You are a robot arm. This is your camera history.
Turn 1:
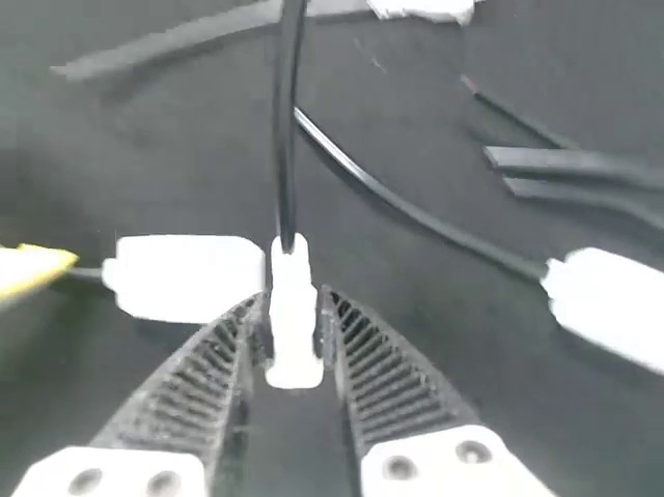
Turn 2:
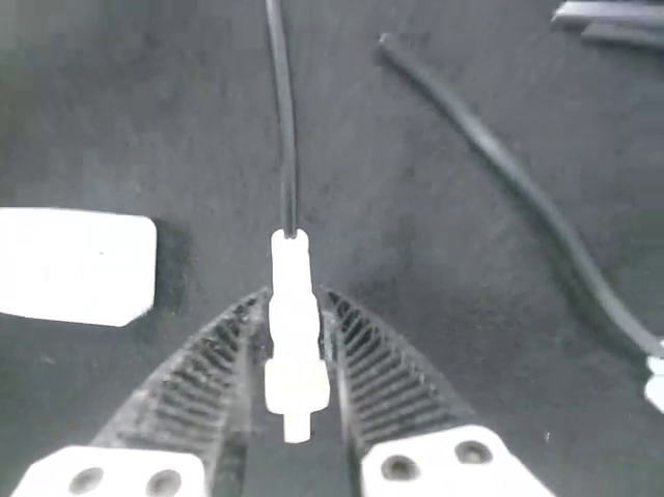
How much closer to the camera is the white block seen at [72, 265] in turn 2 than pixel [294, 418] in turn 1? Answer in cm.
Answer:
4.6
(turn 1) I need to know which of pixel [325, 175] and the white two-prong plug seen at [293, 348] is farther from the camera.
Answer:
pixel [325, 175]
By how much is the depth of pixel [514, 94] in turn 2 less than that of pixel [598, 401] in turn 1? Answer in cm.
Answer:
3.8
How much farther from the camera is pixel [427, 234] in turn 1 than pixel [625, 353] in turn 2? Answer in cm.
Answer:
3.6
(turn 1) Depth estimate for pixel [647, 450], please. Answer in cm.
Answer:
18.4
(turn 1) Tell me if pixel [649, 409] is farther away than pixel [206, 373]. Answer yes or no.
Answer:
yes
